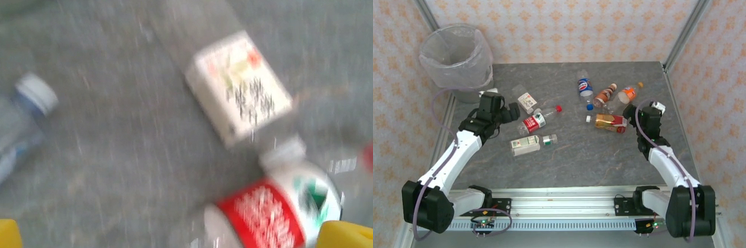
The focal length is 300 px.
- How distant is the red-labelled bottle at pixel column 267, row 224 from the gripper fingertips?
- 14.5 cm
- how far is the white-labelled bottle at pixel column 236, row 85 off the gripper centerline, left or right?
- right 6.0 cm
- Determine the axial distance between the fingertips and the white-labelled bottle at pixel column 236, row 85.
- 18.3 cm
